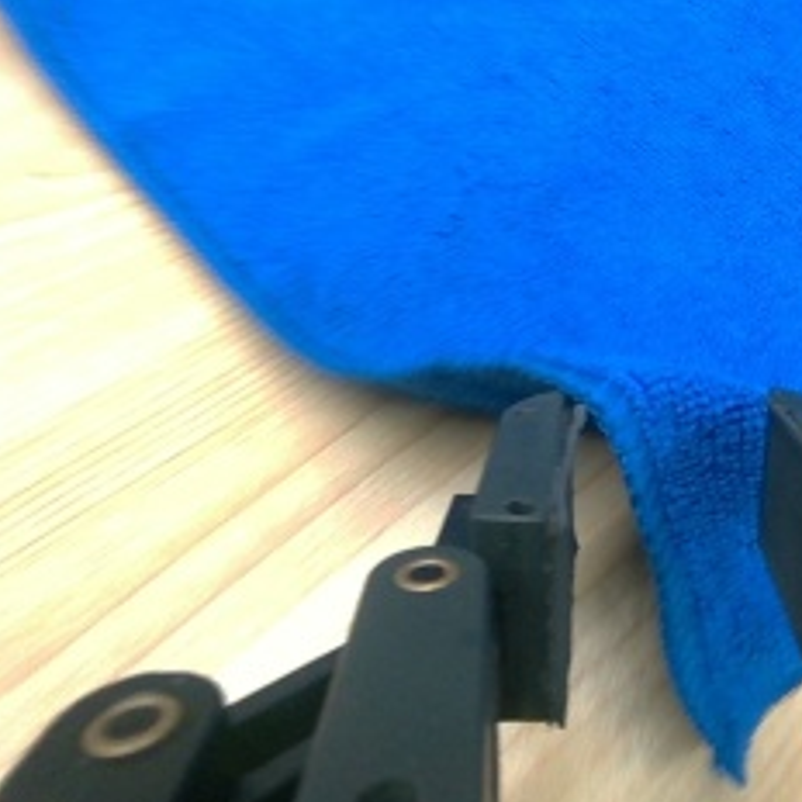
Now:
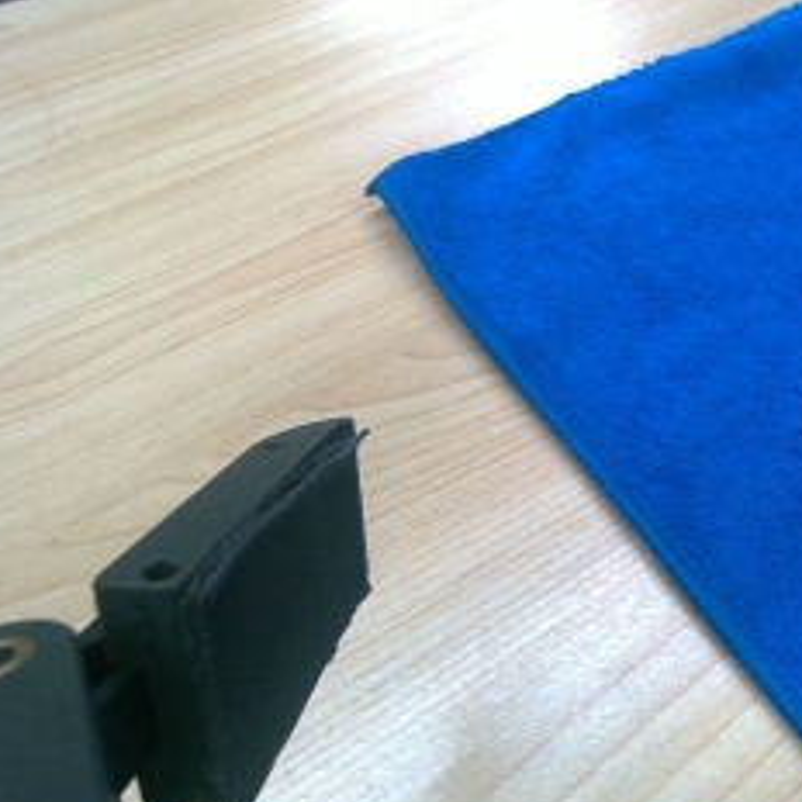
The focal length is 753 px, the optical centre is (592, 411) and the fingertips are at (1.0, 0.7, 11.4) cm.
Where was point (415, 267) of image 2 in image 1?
[37, 74]
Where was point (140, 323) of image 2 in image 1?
out of view
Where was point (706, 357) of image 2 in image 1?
[359, 139]
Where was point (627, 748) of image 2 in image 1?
[257, 568]
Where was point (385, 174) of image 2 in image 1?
out of view
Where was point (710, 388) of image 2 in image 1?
[358, 170]
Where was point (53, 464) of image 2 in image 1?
out of view
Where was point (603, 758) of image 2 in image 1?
[230, 580]
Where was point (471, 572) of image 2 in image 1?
[84, 401]
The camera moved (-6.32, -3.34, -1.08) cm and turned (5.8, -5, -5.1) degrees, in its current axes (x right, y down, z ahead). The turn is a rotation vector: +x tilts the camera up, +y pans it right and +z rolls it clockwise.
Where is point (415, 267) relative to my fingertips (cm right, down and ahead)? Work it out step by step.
In image 1: (37, 74)
Lens distortion: small
Corrected for the turn = (37, 74) rotated by (-5.8, 5, 5.1) degrees = (177, 137)
Disparity in x = 177 - 415 = -238 px
Pixels from centre = 177 - 592 = -415 px
Depth = (focal length * move right - pixels from centre * move ahead) / disparity = (753 * (-6.32) - (-415) * (-1.08)) / (-238) = (-4758.96 - 448.2) / (-238) = -5207.16 / (-238) = 21.9 cm
Right of the camera = (x - centre x) * depth / focal length = (415 - 592) * 21.9 / 753 = -5.1 cm
Down from the camera = (y - centre y) * depth / focal length = (267 - 411) * 21.9 / 753 = -4.2 cm
From the fingertips = (right, down, depth) - fingertips = (-5.1, -4.2, 21.9) - (1.0, 0.7, 11.4) = (-6.1, -4.9, 10.5) cm
Between the fingers? no
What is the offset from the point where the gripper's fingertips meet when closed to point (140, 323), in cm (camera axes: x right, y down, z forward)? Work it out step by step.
In image 1: out of view, so can't triangulate
Depth: about 20.7 cm
Right of the camera: about -12.6 cm
Down from the camera: about -2.5 cm
From the fingertips = (right, down, depth) - fingertips = (-12.6, -2.5, 20.7) - (1.0, 0.7, 11.4) = (-13.6, -3.2, 9.3) cm
Between the fingers? no
